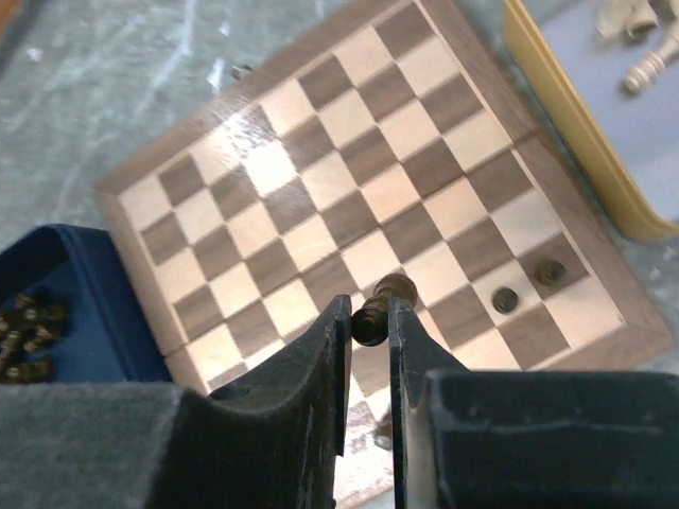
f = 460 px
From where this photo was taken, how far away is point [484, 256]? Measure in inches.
10.6 inches
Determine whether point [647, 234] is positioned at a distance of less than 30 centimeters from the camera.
yes
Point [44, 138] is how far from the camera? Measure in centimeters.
41.2 centimeters
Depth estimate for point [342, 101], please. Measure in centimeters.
30.4 centimeters
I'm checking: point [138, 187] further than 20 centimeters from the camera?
yes
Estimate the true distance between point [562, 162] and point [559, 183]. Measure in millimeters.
13 millimeters
